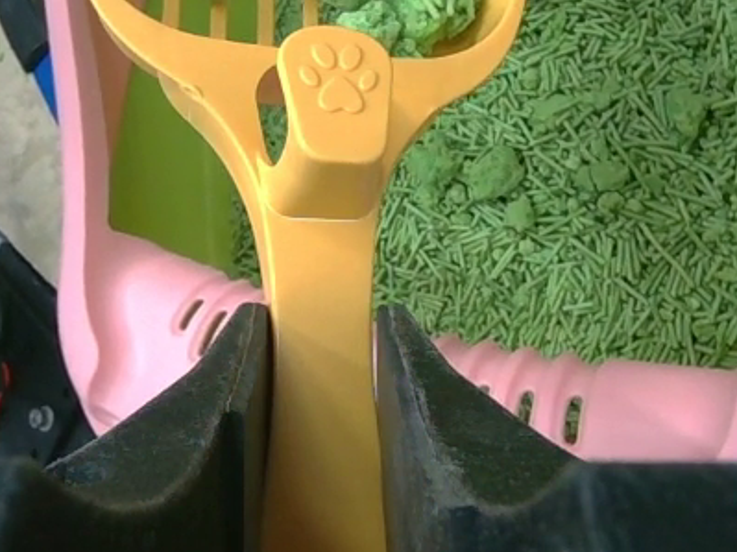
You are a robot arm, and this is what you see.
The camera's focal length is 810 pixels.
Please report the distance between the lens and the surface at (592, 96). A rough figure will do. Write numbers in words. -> Twenty-seven centimetres
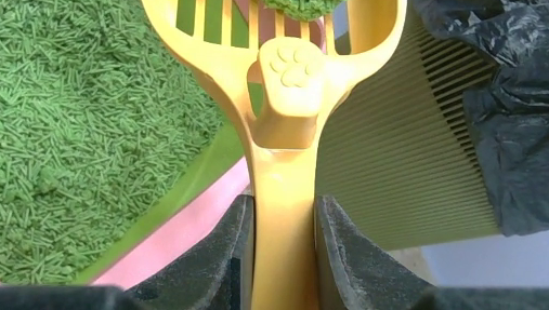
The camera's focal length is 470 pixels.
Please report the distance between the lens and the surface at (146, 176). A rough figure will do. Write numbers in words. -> Thirty-four centimetres
